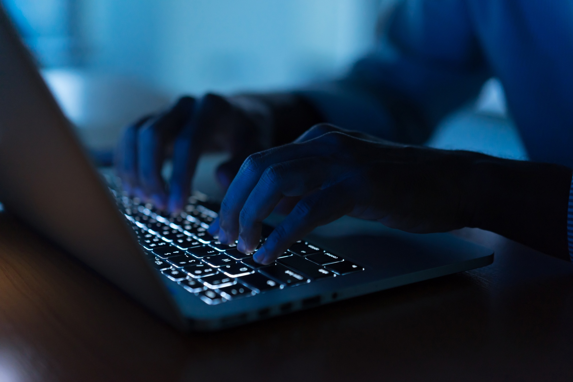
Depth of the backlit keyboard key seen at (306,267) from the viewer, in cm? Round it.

roughly 54 centimetres

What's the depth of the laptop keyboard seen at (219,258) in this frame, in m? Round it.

roughly 0.56 metres

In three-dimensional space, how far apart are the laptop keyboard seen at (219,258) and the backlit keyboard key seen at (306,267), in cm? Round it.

roughly 6 centimetres

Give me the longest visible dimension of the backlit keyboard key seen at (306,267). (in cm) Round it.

roughly 4 centimetres

